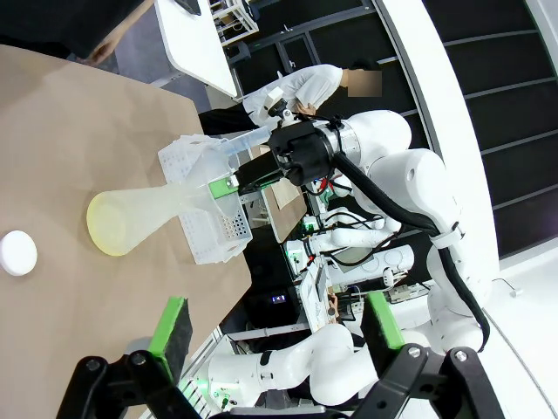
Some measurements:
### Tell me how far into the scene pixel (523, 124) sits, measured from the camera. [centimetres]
375.8 cm

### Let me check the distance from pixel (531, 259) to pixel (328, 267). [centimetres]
392.9 cm

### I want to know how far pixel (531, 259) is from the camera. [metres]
3.951 m

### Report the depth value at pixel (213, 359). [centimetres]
81.2 cm

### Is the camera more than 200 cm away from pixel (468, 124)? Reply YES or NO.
YES

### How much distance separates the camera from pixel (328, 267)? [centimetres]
271.5 cm

